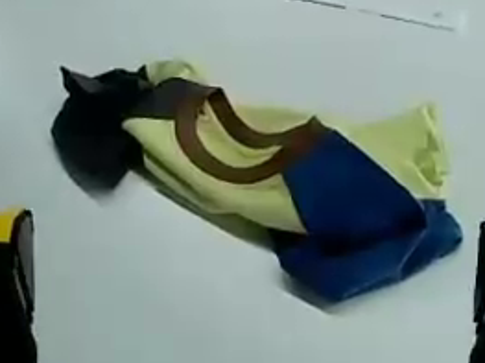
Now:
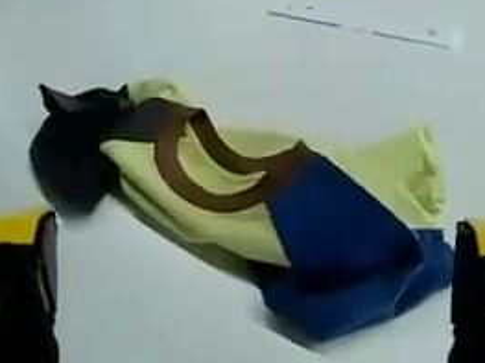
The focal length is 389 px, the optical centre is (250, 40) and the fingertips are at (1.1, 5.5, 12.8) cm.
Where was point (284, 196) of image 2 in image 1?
[300, 168]
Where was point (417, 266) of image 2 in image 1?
[421, 232]
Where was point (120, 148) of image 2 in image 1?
[142, 125]
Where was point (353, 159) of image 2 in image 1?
[363, 134]
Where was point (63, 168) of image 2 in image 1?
[86, 145]
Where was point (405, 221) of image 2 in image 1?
[411, 191]
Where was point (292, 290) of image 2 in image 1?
[306, 254]
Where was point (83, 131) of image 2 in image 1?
[105, 110]
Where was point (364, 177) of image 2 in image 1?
[374, 151]
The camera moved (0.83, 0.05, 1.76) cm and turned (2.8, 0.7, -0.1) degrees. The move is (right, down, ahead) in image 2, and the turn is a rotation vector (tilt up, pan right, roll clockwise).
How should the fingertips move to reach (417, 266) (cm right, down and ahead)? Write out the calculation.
Match in image 1: (421, 232)
Lens distortion: too large to triangulate
Depth ≈ 17.7 cm
Right of the camera ≈ 9.4 cm
Down from the camera ≈ 12.7 cm
From the fingertips = (right, down, depth) - fingertips = (9.4, 12.7, 17.7) - (1.1, 5.5, 12.8) = (8.3, 7.2, 4.9) cm
Is that point where the fingertips would close? no
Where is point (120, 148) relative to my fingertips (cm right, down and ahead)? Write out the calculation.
Match in image 1: (142, 125)
Lens distortion: too large to triangulate
Depth ≈ 29.2 cm
Right of the camera ≈ -10.4 cm
Down from the camera ≈ 8.7 cm
From the fingertips = (right, down, depth) - fingertips = (-10.4, 8.7, 29.2) - (1.1, 5.5, 12.8) = (-11.5, 3.2, 16.4) cm
Is that point where the fingertips would close? no
